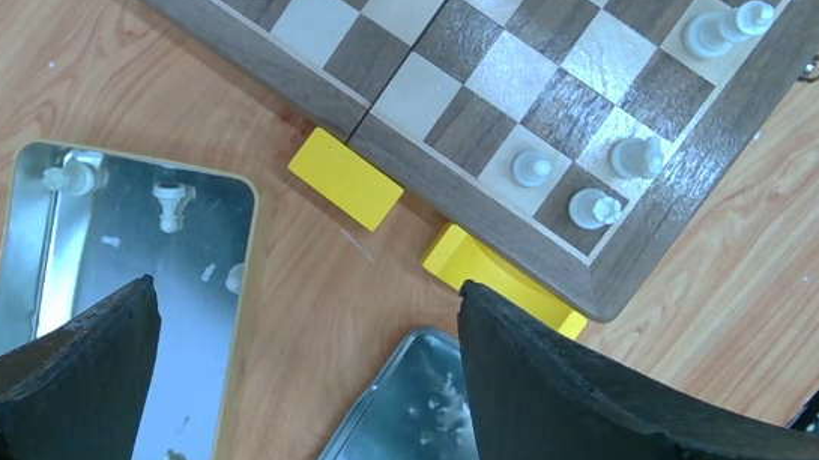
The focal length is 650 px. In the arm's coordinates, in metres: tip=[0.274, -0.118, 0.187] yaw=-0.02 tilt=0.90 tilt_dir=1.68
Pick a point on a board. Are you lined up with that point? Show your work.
Board: pixel (463, 26)
Spot straight below the gripper: (361, 250)
Error right in the picture ≈ 0.046 m
Error up in the picture ≈ 0.103 m
Picture right, in the arm's axes = (cos(yaw), sin(yaw)) = (cos(-0.02), sin(-0.02)) = (1.000, -0.020)
Picture up, in the arm's axes = (-sin(yaw), cos(yaw)) = (0.020, 1.000)
Move = error right · picture right + error up · picture up = 0.046 · (1.000, -0.020) + 0.103 · (0.020, 1.000) = (0.048, 0.102) m
Goal = tip + move = (0.274, -0.118) + (0.048, 0.102) = (0.322, -0.016) m
Length of the move = √(0.048² + 0.102²) = 0.113 m
Lined up (within 0.02 m)? 0.113 ≥ 0.02, so no
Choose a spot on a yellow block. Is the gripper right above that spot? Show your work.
Yellow block: pixel (326, 164)
Spot straight below the gripper: (361, 250)
Error right in the picture ≈ -0.015 m
Error up in the picture ≈ 0.041 m
Picture right, in the arm's axes = (cos(yaw), sin(yaw)) = (cos(-0.02), sin(-0.02)) = (1.000, -0.020)
Picture up, in the arm's axes = (-sin(yaw), cos(yaw)) = (0.020, 1.000)
Move = error right · picture right + error up · picture up = -0.015 · (1.000, -0.020) + 0.041 · (0.020, 1.000) = (-0.014, 0.041) m
Goal = tip + move = (0.274, -0.118) + (-0.014, 0.041) = (0.260, -0.077) m
Length of the move = √((-0.014)² + 0.041²) = 0.043 m
Lined up (within 0.02 m)? 0.043 ≥ 0.02, so no
